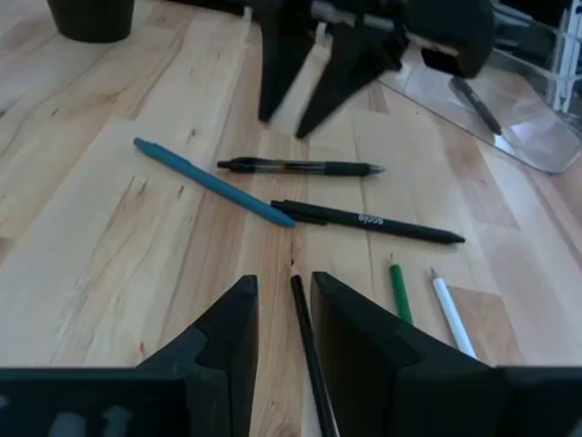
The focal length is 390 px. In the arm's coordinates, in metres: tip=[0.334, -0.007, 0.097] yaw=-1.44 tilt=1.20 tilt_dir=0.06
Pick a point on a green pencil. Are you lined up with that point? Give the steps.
Green pencil: pixel (401, 291)
Spot straight below the gripper: (231, 433)
Offset right in the image ≈ 0.105 m
Offset up in the image ≈ 0.086 m
Image right, in the arm's axes = (cos(yaw), sin(yaw)) = (cos(-1.44), sin(-1.44)) = (0.130, -0.991)
Image up, in the arm's axes = (-sin(yaw), cos(yaw)) = (0.991, 0.130)
Move = offset right × image right + offset up × image up = 0.105 × (0.130, -0.991) + 0.086 × (0.991, 0.130) = (0.099, -0.093) m
Goal = tip + move = (0.334, -0.007) + (0.099, -0.093) = (0.433, -0.100) m
Length of the move = √(0.099² + (-0.093)²) = 0.136 m
Lined up (within 0.02 m)? 0.136 ≥ 0.02, so no
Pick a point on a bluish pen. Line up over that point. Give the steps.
Bluish pen: pixel (212, 182)
Spot straight below the gripper: (231, 433)
Offset right in the image ≈ -0.020 m
Offset up in the image ≈ 0.167 m
Image right, in the arm's axes = (cos(yaw), sin(yaw)) = (cos(-1.44), sin(-1.44)) = (0.130, -0.991)
Image up, in the arm's axes = (-sin(yaw), cos(yaw)) = (0.991, 0.130)
Move = offset right × image right + offset up × image up = -0.020 × (0.130, -0.991) + 0.167 × (0.991, 0.130) = (0.163, 0.042) m
Goal = tip + move = (0.334, -0.007) + (0.163, 0.042) = (0.497, 0.035) m
Length of the move = √(0.163² + 0.042²) = 0.168 m
Lined up before the move (within 0.02 m)? 0.168 ≥ 0.02, so no
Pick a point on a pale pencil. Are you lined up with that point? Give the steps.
Pale pencil: pixel (451, 312)
Spot straight below the gripper: (231, 433)
Offset right in the image ≈ 0.134 m
Offset up in the image ≈ 0.073 m
Image right, in the arm's axes = (cos(yaw), sin(yaw)) = (cos(-1.44), sin(-1.44)) = (0.130, -0.991)
Image up, in the arm's axes = (-sin(yaw), cos(yaw)) = (0.991, 0.130)
Move = offset right × image right + offset up × image up = 0.134 × (0.130, -0.991) + 0.073 × (0.991, 0.130) = (0.090, -0.123) m
Goal = tip + move = (0.334, -0.007) + (0.090, -0.123) = (0.424, -0.130) m
Length of the move = √(0.090² + (-0.123)²) = 0.152 m
Lined up (within 0.02 m)? 0.152 ≥ 0.02, so no
